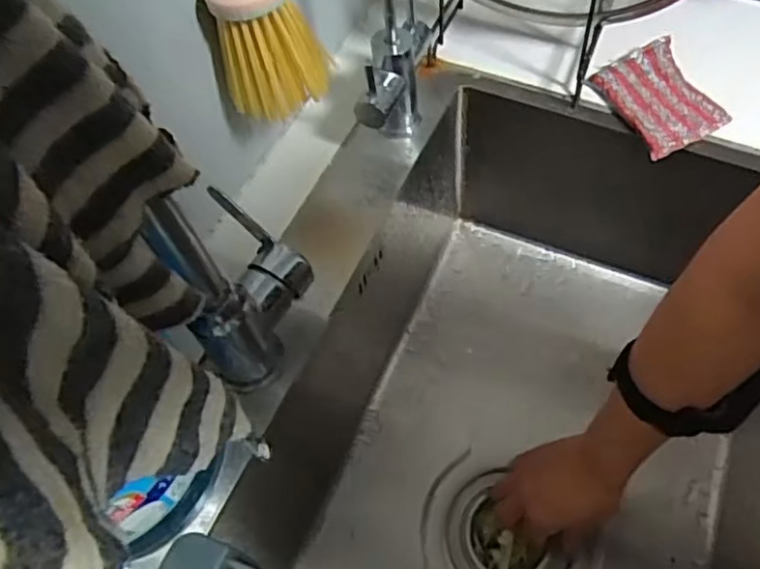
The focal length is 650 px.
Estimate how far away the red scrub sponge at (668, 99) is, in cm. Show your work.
Edges: (626, 53), (695, 143)
True span ≈ 10.2 cm
Span in the image = √((695 - 626)² + (143 - 53)²) = 113 px
Depth = focal length × true span / span in the image = 650 × 10.2 / 113 = 58.7 cm
